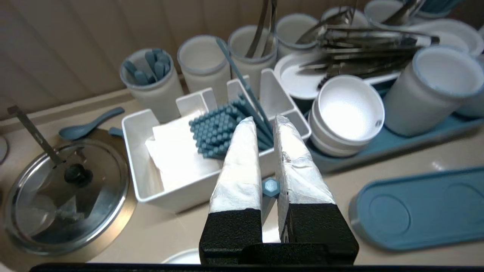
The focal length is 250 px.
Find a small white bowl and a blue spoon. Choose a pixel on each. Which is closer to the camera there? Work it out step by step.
Small white bowl: pixel (350, 110), depth ≈ 42.8 cm
Blue spoon: pixel (73, 132), depth ≈ 55.0 cm
Comparison: 42.8 < 55.0
Answer: small white bowl
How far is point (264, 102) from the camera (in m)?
0.520
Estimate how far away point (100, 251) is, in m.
0.441
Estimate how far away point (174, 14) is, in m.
0.479
